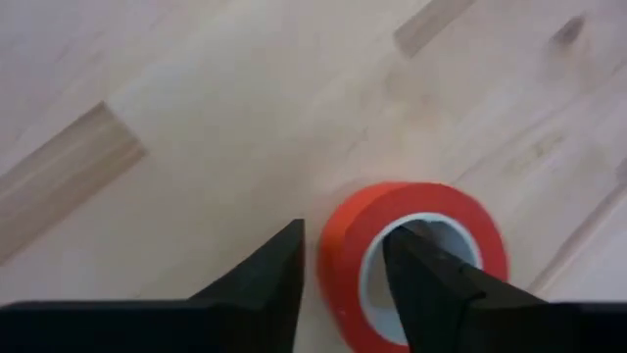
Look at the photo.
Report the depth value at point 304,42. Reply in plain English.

It's 5.9 in away.

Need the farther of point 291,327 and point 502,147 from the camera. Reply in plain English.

Point 502,147 is the more distant one.

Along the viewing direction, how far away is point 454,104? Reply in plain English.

6.4 in from the camera.

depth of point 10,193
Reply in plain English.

Looks like 5.0 in.

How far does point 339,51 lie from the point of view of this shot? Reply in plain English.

Around 6.0 in.

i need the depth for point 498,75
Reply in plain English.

Estimated at 6.6 in.

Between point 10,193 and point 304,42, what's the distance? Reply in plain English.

I'd say 5.5 in.

